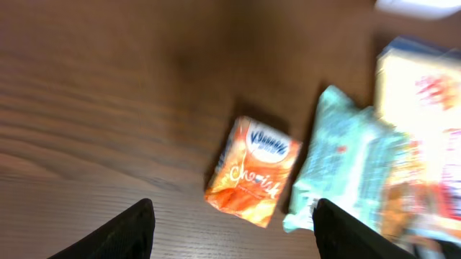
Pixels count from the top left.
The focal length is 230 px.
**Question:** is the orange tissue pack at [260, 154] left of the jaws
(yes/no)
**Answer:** No

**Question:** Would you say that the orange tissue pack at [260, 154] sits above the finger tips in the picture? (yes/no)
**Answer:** Yes

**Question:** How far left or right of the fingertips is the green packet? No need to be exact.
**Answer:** Right by 98 mm

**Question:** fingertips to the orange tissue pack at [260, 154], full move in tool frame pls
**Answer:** Right by 22 mm, down by 23 mm and forward by 81 mm

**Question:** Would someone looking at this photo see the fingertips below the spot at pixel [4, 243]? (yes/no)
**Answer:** No

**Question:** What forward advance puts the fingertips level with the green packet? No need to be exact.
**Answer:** 92 mm

